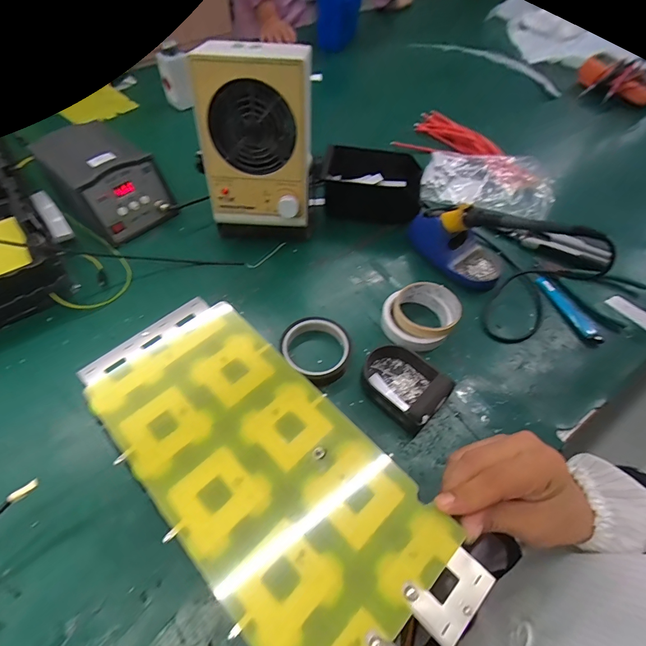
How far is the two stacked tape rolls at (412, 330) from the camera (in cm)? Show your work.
Edges: (381, 315), (461, 315)
Physical size ~ 10.9 cm
Size in the image = 461 - 381 = 80 px
Focal length ~ 380 px
Depth = focal length * physical size / size in the image = 380 * 10.9 / 80 = 51.8 cm
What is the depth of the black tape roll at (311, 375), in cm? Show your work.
Edges: (280, 349), (351, 349)
Physical size ~ 9.2 cm
Size in the image = 351 - 280 = 71 px
Depth = focal length * physical size / size in the image = 380 * 9.2 / 71 = 49.2 cm
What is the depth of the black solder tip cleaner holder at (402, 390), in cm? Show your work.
Edges: (366, 357), (437, 412)
Physical size ~ 10.7 cm
Size in the image = sqrt((437 - 366)**2 + (412 - 357)**2) = 90 px
Depth = focal length * physical size / size in the image = 380 * 10.7 / 90 = 45.2 cm
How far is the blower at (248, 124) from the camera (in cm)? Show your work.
Edges: (247, 41), (246, 230)
Physical size ~ 27.3 cm
Size in the image = sqrt((247 - 246)**2 + (230 - 41)**2) = 189 px
Depth = focal length * physical size / size in the image = 380 * 27.3 / 189 = 54.9 cm
